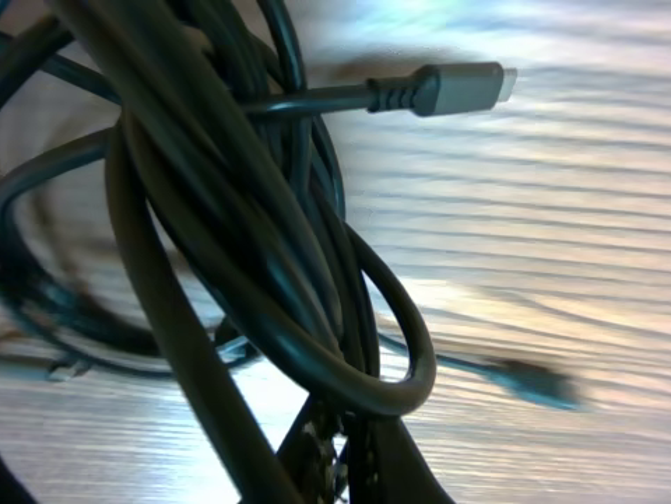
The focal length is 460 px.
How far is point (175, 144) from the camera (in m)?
0.064
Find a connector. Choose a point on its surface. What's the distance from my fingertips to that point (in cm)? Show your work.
Where the fingertips would meet: pixel (353, 413), depth ≈ 9.5 cm
Connector: pixel (457, 88), depth ≈ 12.6 cm
Forward = object depth − fingertip depth = 12.6 − 9.5 = 3.1 cm
Right of the fingertips ≈ 2.9 cm
Down from the fingertips ≈ -7.9 cm
Straight-line distance = √(forward² + right² + down²) = √(3.1² + 2.9² + (-7.9)²) = 9.0 cm
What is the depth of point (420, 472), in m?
0.062
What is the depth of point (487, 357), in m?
0.191
